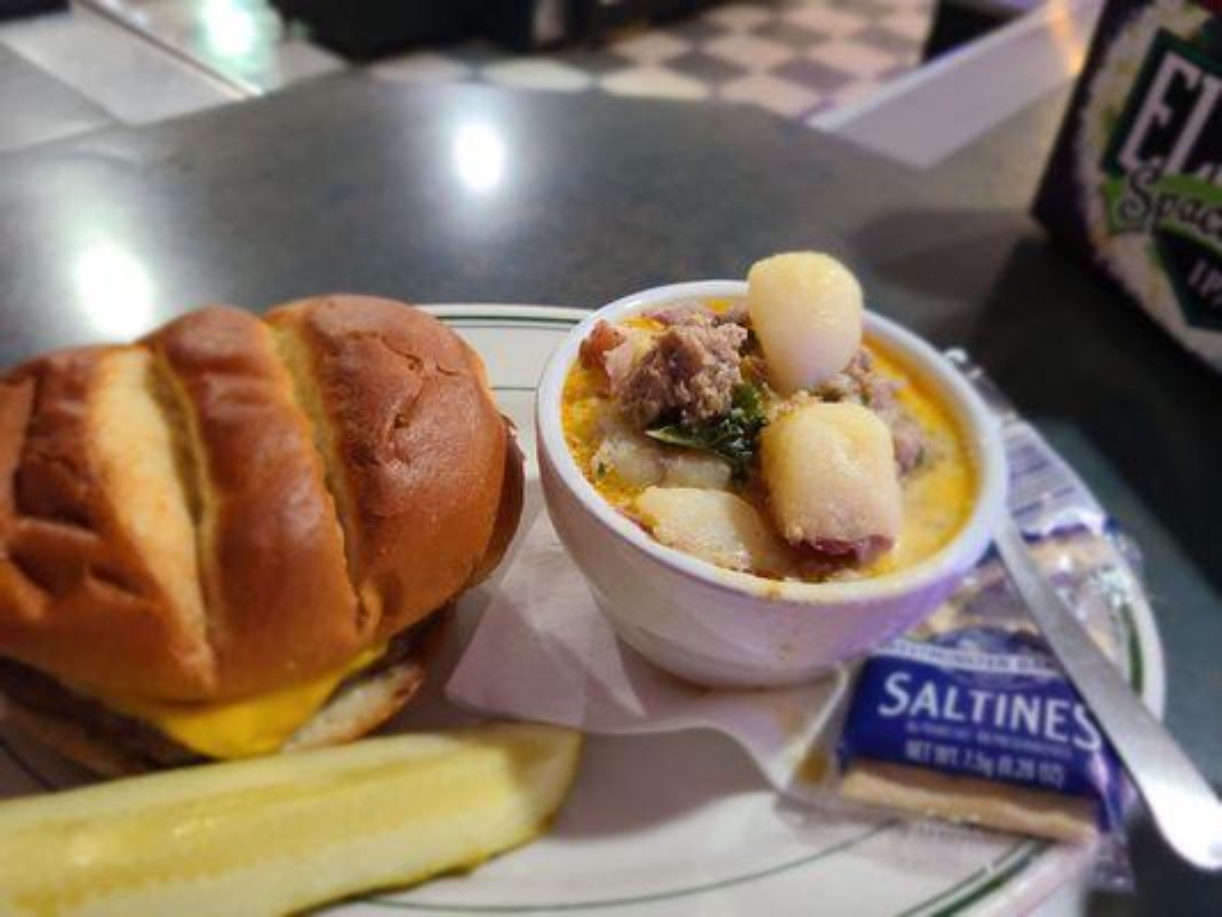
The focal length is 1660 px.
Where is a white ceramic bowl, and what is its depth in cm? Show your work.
Location: (734, 601)
Endpoints: (560, 537), (987, 546)
Size in the image = sqrt((987 - 560)**2 + (546 - 537)**2) = 427 px
Actual size ~ 9.1 cm
Distance from the camera = focal length * actual size / size in the image = 1660 * 9.1 / 427 = 35.4 cm
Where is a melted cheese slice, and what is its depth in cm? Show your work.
Location: (244, 716)
Endpoints: (115, 709), (381, 654)
Size in the image = sqrt((381 - 115)**2 + (709 - 654)**2) = 272 px
Actual size ~ 5.7 cm
Distance from the camera = focal length * actual size / size in the image = 1660 * 5.7 / 272 = 34.8 cm
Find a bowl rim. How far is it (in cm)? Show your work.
Location: (750, 583)
Endpoints: (535, 409), (1003, 505)
Size in the image = sqrt((1003 - 535)**2 + (505 - 409)**2) = 478 px
Actual size ~ 10.5 cm
Distance from the camera = focal length * actual size / size in the image = 1660 * 10.5 / 478 = 36.5 cm
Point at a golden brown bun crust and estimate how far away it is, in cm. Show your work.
Location: (257, 510)
Endpoints: (212, 308), (299, 679)
Size in the image = sqrt((299 - 212)**2 + (679 - 308)**2) = 381 px
Actual size ~ 8.0 cm
Distance from the camera = focal length * actual size / size in the image = 1660 * 8.0 / 381 = 34.9 cm
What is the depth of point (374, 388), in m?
0.364
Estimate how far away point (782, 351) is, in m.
0.368
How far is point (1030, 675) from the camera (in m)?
0.387
